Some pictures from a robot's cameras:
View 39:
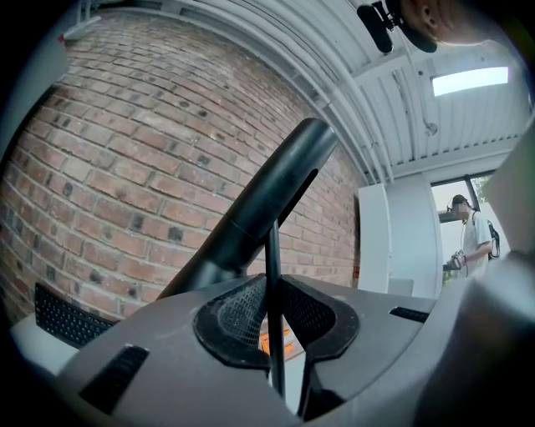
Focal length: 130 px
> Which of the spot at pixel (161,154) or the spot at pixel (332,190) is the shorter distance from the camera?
The closer one is the spot at pixel (161,154).
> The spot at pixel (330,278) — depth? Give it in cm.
The depth is 72.2 cm.
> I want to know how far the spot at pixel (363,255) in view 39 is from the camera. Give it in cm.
Estimated at 92.8 cm.
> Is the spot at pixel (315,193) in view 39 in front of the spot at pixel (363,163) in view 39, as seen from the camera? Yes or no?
Yes
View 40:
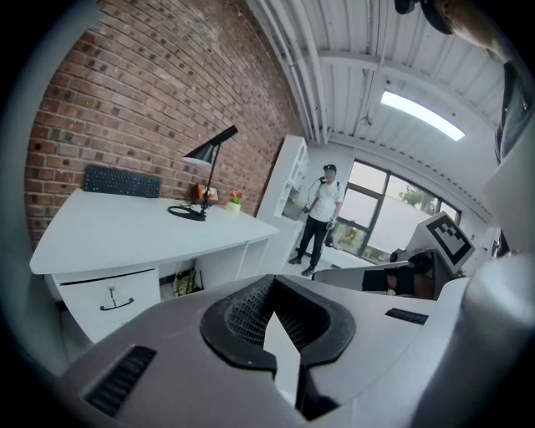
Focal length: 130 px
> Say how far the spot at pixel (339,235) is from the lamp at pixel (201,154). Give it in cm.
296.0 cm or so.
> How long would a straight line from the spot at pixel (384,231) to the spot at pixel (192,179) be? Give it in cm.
Around 355.2 cm.
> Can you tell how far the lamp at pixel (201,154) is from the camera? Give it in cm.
About 52.3 cm.
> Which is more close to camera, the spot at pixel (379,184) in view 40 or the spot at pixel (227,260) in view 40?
The spot at pixel (227,260) in view 40, by the look of it.
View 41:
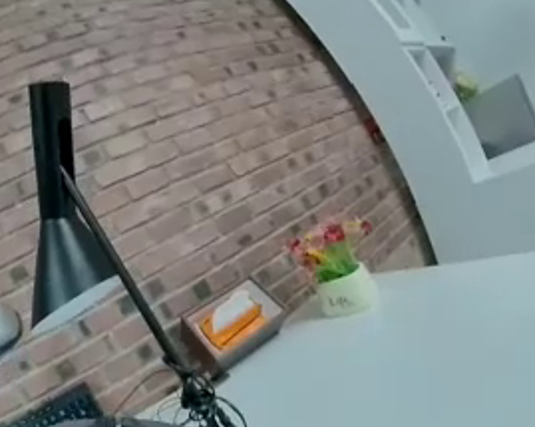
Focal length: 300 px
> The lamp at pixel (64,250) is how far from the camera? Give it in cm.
27.2 cm from the camera.
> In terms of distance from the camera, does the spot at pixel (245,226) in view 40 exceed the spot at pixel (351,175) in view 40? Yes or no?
No
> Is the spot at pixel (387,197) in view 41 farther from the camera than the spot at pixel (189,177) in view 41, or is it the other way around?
The spot at pixel (387,197) in view 41 is farther.
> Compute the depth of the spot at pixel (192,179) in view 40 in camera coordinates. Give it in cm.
Somewhere near 84.0 cm.
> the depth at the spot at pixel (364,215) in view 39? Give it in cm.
Roughly 103.0 cm.
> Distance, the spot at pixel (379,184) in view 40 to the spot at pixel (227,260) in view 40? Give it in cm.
Estimated: 328.9 cm.
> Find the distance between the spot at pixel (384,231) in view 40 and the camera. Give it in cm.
The depth is 227.1 cm.
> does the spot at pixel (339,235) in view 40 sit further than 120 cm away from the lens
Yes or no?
Yes
